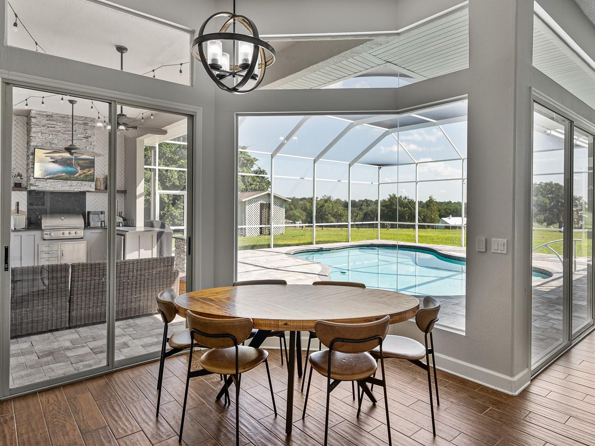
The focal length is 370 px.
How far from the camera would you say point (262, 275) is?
4041mm

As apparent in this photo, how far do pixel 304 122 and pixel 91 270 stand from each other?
2481 mm

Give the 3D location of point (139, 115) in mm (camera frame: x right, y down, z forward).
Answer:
(-1455, -990, 3461)

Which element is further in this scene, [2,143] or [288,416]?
[2,143]

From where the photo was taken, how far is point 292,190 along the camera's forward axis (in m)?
4.11

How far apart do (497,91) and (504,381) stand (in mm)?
2272

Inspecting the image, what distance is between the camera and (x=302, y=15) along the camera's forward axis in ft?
12.4

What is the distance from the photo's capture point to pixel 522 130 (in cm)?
293

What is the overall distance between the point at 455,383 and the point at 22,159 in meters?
3.84

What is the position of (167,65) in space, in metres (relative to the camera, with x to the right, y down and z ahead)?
(-1.25, -1.52, 3.61)

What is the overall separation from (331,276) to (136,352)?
2.05 m

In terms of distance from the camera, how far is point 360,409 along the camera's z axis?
2619 millimetres

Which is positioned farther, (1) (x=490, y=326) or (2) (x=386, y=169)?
(2) (x=386, y=169)

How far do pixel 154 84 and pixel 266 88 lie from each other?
1.09 m

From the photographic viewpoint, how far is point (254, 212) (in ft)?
13.3

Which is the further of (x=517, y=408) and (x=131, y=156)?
(x=131, y=156)

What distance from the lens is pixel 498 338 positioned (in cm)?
297

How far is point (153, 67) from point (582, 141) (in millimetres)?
4659

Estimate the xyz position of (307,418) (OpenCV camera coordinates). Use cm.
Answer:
(7, 130, 251)

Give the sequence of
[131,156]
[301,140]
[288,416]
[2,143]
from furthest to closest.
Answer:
[301,140]
[131,156]
[2,143]
[288,416]

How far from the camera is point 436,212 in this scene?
3.55 metres

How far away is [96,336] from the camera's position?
10.7 feet

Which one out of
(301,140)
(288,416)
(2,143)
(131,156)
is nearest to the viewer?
(288,416)
